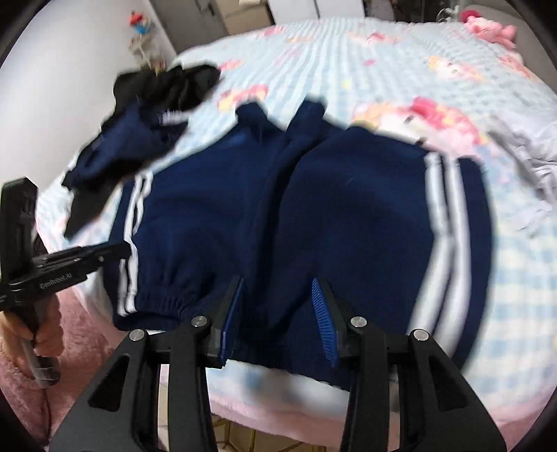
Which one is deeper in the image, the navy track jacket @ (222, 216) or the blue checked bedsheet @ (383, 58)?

The blue checked bedsheet.

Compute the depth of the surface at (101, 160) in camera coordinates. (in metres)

Approx. 0.255 metres.

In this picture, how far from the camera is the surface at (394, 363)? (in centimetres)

Approx. 6.2 centimetres.

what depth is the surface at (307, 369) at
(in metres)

Approx. 0.109 metres.

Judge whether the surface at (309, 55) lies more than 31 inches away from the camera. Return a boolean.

False

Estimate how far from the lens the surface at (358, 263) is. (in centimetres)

Approx. 12.8 centimetres.

